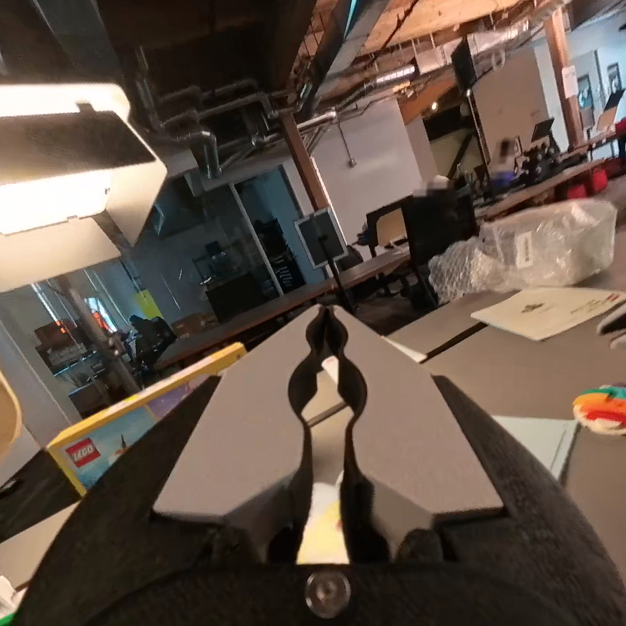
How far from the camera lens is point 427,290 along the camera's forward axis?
85.00 inches

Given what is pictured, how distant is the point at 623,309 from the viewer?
0.185 m

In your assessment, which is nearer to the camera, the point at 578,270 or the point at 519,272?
the point at 578,270

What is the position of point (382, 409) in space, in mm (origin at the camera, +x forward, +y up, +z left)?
(83, -23, -17)

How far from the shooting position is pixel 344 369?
103 millimetres

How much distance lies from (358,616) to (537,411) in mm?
324

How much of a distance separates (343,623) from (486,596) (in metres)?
0.020

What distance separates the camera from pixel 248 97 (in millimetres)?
4567

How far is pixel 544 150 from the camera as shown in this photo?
314.0cm

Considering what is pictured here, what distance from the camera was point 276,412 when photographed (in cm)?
8.3

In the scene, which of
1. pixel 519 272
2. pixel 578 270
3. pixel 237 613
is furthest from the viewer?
pixel 519 272

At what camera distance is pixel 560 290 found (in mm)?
515

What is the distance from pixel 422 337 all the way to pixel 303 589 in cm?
56.5

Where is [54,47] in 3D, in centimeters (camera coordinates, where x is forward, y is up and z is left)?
(311.2, 200.3, 196.1)

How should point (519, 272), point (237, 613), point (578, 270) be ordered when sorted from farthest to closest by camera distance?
point (519, 272) → point (578, 270) → point (237, 613)

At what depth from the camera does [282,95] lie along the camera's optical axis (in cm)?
486.0

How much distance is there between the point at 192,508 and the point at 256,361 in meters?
0.045

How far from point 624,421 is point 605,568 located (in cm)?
26.7

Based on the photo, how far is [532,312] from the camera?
49.3cm

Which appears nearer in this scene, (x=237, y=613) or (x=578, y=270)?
(x=237, y=613)

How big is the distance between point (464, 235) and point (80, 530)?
2419mm

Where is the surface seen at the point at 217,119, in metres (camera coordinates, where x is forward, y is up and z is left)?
(5.028, 2.444, 1.199)
